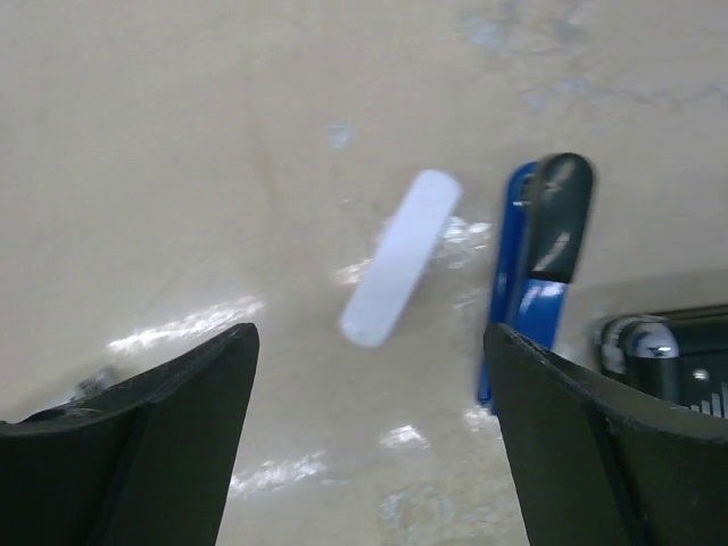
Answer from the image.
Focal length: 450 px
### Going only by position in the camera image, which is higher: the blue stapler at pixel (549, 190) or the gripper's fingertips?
the blue stapler at pixel (549, 190)

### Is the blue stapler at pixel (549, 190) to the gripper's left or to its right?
right

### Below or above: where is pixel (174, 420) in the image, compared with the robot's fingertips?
below

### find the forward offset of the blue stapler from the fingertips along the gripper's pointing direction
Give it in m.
0.092

